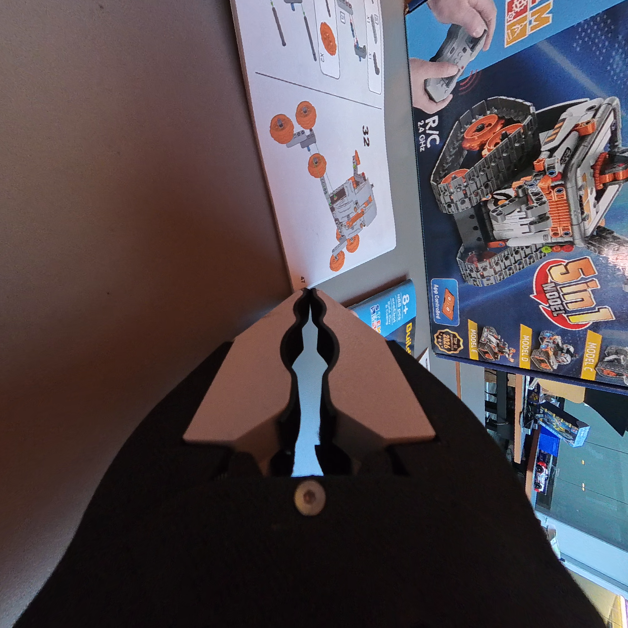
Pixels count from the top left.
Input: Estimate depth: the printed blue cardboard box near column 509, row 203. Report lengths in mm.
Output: About 212 millimetres.
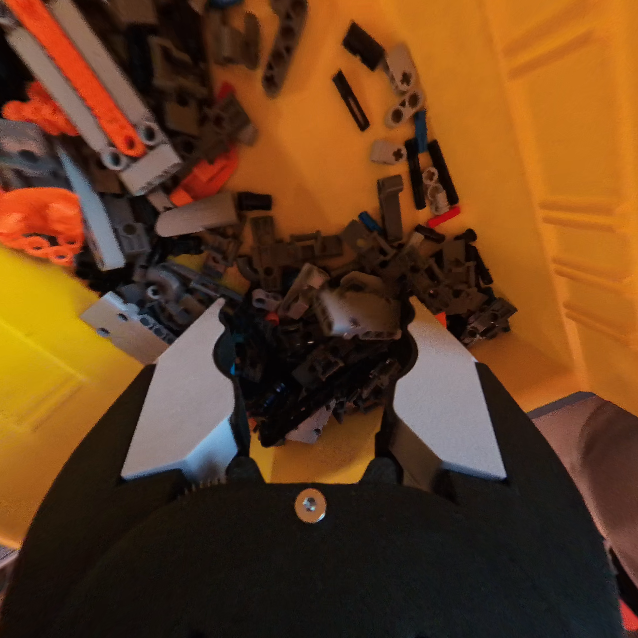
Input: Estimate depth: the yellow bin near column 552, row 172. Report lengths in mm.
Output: About 82 millimetres.
